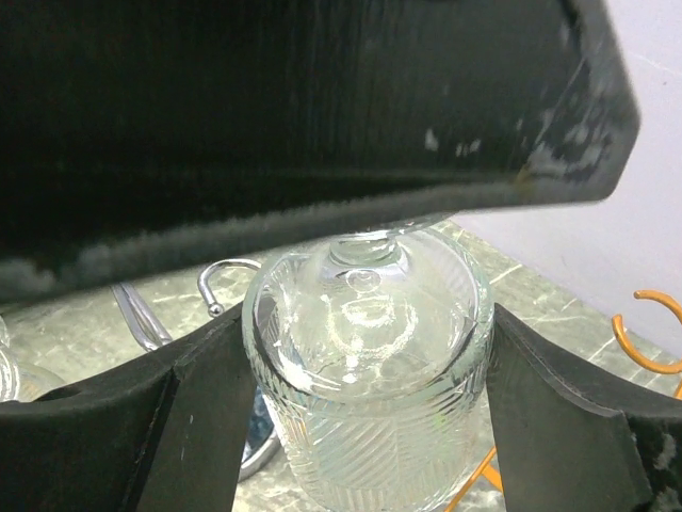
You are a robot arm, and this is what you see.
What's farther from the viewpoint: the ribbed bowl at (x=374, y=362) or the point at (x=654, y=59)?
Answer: The point at (x=654, y=59).
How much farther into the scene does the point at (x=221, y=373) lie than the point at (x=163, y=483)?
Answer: 3cm.
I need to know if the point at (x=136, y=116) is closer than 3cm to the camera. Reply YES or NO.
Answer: NO.
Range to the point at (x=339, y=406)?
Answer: 10cm.
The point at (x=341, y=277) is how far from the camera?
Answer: 11cm.
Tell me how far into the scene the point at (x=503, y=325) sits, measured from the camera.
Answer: 12cm.
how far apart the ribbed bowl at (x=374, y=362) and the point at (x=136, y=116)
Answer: 8cm.
